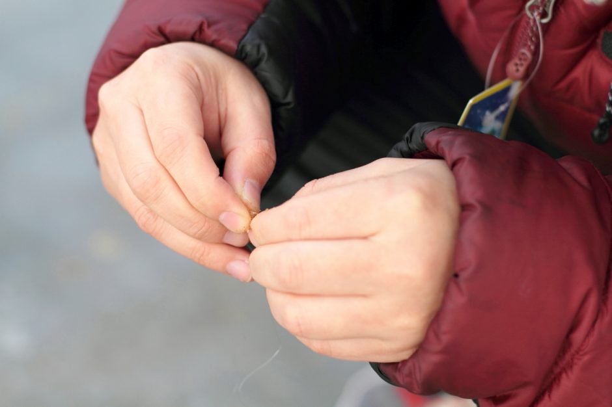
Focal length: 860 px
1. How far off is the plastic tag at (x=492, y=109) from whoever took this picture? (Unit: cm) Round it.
32 cm
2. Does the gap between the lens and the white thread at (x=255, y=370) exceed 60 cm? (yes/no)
No
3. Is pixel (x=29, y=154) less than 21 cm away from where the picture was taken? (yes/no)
No
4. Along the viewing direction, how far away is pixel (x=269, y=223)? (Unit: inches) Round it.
10 in
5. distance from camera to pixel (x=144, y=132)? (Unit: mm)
289 mm
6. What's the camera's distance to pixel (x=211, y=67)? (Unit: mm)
304 mm
